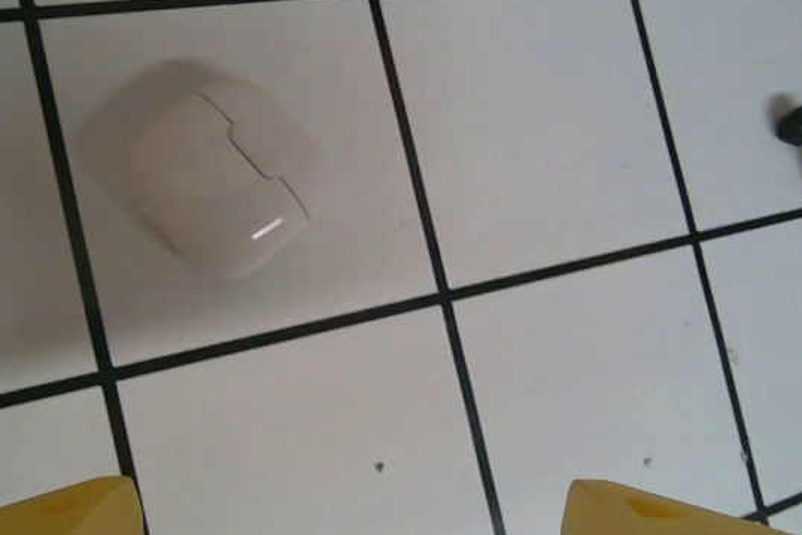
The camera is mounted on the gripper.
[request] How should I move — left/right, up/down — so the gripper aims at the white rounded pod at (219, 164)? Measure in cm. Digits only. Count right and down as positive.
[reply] [-3.4, -3.4]
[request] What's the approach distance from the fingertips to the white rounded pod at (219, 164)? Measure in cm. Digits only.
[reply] 8.4
